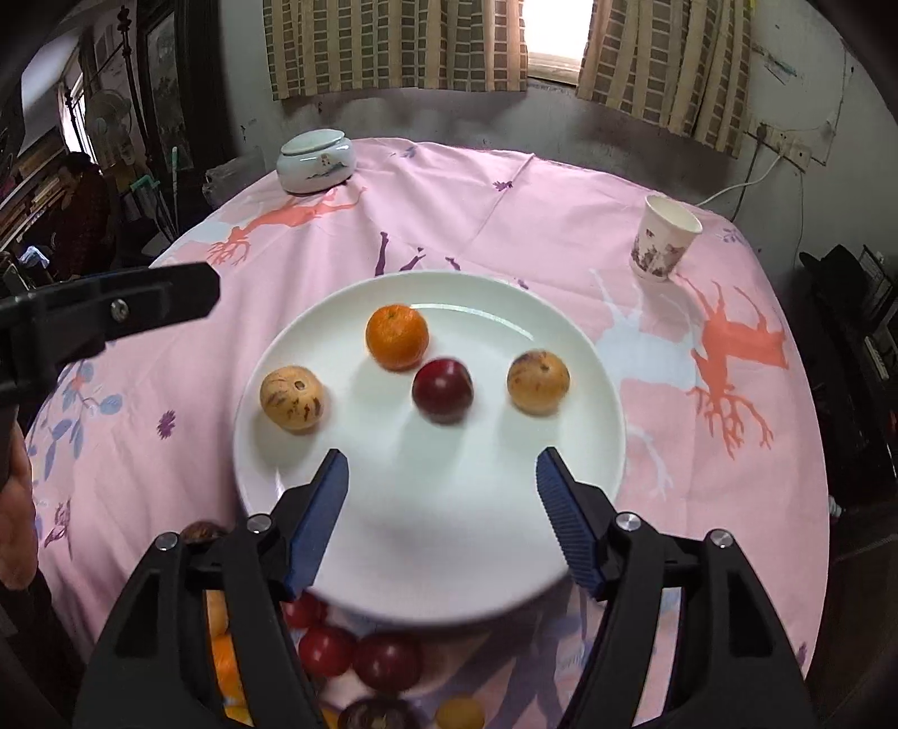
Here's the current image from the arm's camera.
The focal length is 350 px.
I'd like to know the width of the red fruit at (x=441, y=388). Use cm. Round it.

I'd say 4 cm.

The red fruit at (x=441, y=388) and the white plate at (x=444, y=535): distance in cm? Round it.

My estimate is 9 cm.

